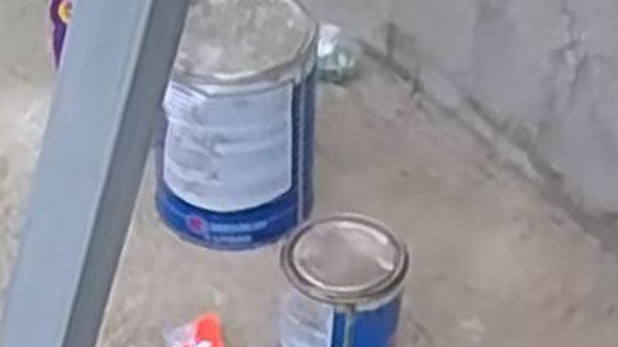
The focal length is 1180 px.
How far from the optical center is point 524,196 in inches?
47.83

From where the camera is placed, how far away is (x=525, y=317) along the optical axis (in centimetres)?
109.8

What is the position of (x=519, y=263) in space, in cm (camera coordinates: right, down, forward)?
(20.2, 8.7, 114.5)

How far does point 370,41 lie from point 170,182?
345 mm

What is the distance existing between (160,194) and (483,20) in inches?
14.36

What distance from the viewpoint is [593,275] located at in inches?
44.63

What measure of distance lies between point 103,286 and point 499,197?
2.324 ft

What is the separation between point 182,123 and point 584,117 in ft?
1.230

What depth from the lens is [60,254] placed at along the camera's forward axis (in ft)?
1.851

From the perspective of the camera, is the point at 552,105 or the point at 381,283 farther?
the point at 552,105

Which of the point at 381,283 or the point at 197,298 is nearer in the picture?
the point at 381,283

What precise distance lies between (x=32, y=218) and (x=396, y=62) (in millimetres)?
806

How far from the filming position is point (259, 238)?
45.15 inches

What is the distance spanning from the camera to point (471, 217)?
1203 millimetres

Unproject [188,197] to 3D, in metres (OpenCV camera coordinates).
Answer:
(-0.113, 0.023, 1.111)

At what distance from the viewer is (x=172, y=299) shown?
109.2cm

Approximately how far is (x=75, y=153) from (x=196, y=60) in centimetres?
49.5

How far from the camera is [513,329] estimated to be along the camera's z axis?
3.574ft

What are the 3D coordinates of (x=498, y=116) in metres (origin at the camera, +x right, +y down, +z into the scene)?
(0.194, -0.058, 1.234)

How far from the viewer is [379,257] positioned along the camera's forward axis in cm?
96.5
